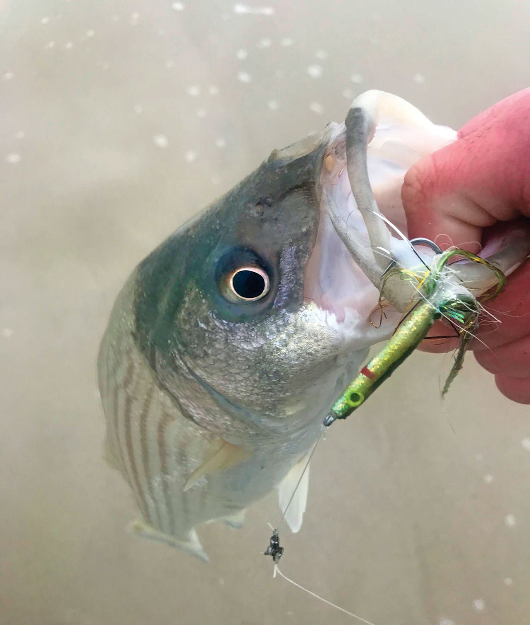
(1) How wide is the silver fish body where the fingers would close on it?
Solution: 0.098 meters
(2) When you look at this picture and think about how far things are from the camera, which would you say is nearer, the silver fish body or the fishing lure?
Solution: The fishing lure
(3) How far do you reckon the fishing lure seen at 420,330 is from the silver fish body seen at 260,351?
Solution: 0.086 meters
